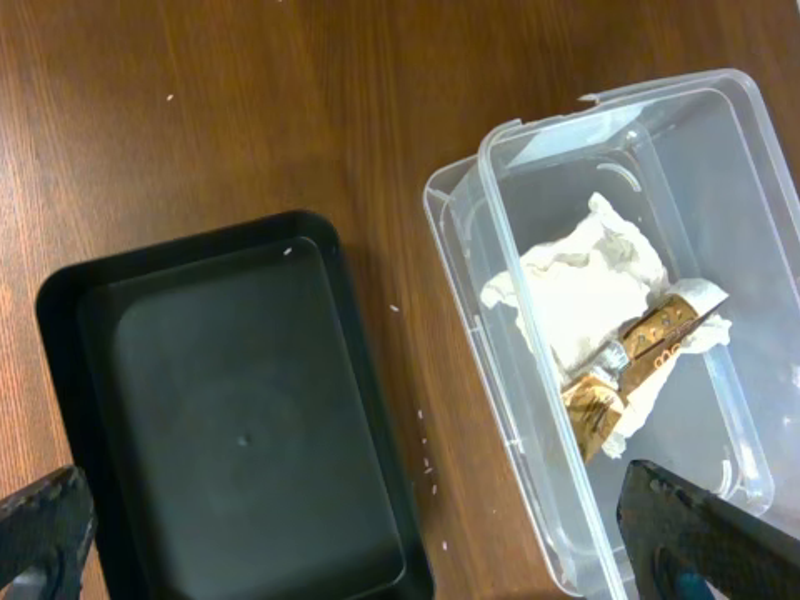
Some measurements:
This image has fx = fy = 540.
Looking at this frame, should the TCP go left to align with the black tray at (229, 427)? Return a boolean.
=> True
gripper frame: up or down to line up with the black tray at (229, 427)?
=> Down
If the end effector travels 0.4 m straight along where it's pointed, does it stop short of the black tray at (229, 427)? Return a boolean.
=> False
